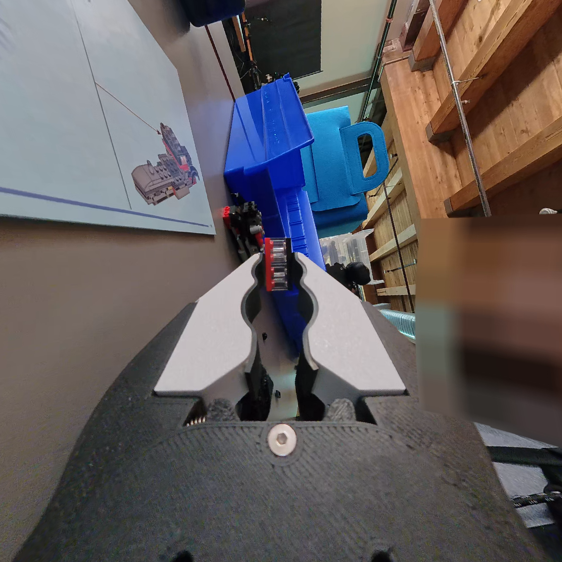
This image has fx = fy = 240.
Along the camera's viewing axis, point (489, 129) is 115.2 inches out.
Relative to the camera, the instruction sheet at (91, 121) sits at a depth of 3.5 inches.
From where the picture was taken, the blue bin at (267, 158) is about 9.5 inches away.
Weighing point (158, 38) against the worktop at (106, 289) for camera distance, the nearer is the worktop at (106, 289).
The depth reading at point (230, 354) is 2.9 inches.
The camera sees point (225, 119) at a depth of 12.6 inches.
